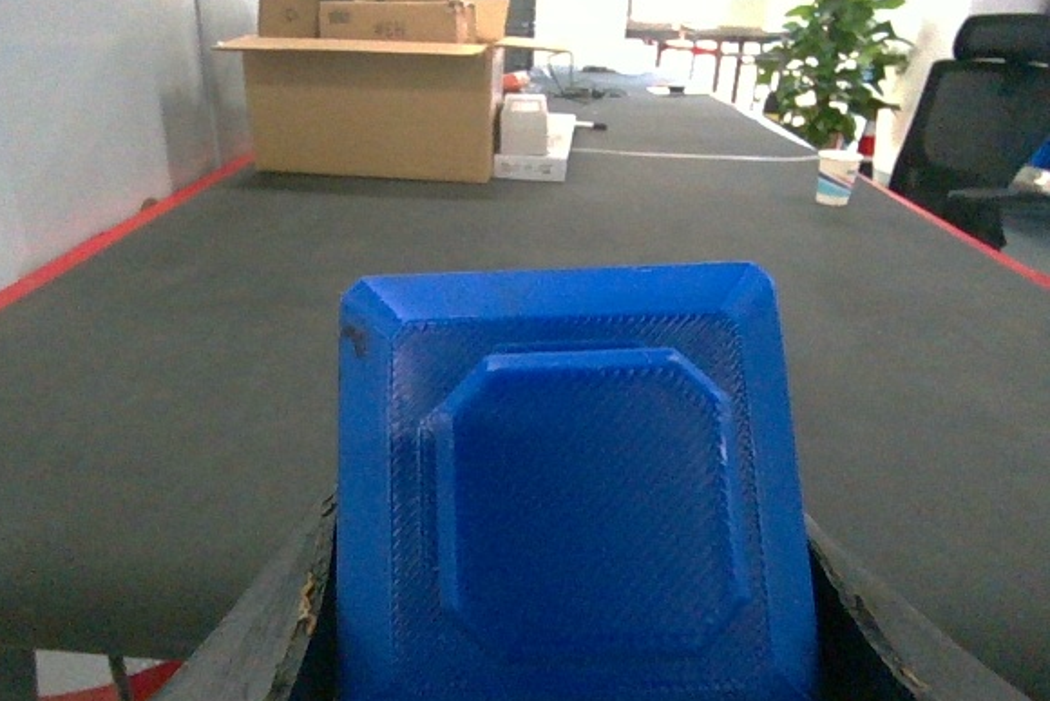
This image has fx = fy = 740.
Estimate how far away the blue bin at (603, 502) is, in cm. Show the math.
Real size ≈ 4.5 cm
Edge pixels: (339, 502), (801, 502)
Apparent size = 801 − 339 = 462 px
Depth = focal length × real size ÷ apparent size = 740 × 4.5 ÷ 462 = 7.2 cm
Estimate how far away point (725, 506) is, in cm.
7.0
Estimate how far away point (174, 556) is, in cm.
48.1
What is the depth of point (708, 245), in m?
1.08
